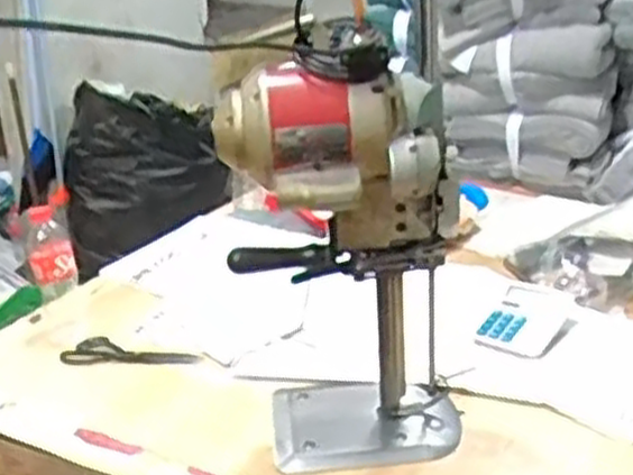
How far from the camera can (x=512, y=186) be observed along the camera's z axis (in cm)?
217.6

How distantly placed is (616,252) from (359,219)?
686mm

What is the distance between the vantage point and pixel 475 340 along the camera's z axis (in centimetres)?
140.5

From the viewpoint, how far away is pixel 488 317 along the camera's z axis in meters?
1.44

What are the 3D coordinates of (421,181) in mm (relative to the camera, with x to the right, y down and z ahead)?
(124, -66, 1042)

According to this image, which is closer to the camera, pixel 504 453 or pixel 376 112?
pixel 376 112

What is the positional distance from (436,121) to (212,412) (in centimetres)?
54.5

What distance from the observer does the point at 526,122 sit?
2065 mm

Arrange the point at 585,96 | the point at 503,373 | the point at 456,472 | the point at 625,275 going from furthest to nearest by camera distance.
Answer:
the point at 585,96
the point at 625,275
the point at 503,373
the point at 456,472

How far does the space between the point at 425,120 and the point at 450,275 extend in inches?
20.19

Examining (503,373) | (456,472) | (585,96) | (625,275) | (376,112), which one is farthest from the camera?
(585,96)

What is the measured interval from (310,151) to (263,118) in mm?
67

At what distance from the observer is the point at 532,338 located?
142.3cm

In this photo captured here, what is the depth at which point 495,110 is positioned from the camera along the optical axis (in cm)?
212.4

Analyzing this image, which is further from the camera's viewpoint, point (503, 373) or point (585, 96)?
point (585, 96)

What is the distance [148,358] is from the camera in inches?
56.50

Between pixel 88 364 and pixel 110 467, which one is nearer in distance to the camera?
pixel 110 467

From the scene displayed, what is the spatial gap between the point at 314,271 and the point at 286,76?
0.25 meters

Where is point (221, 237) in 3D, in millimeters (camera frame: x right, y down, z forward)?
(-189, 0, 1791)

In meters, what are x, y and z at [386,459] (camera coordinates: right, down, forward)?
(0.093, 0.293, 1.182)

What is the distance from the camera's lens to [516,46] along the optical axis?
1.93 metres

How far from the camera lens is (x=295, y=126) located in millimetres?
1045

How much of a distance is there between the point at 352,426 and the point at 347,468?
0.249 feet
